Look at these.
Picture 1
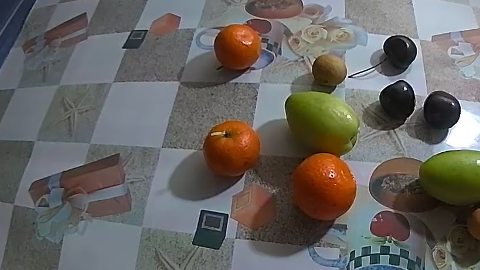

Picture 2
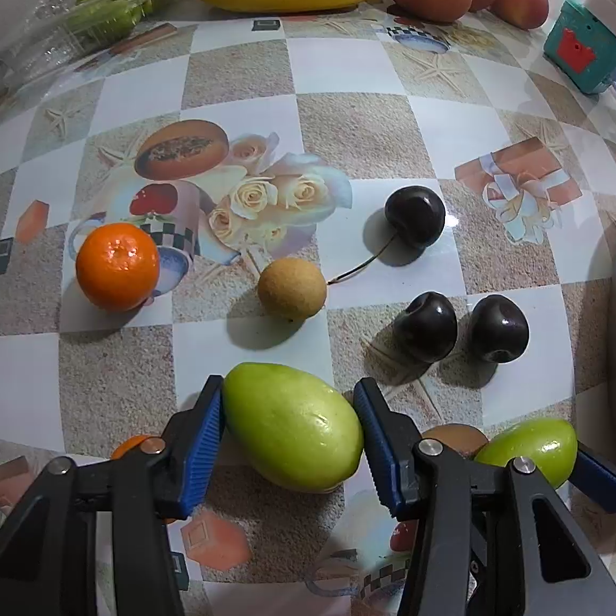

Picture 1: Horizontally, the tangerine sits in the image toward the right.
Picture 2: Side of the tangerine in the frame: left.
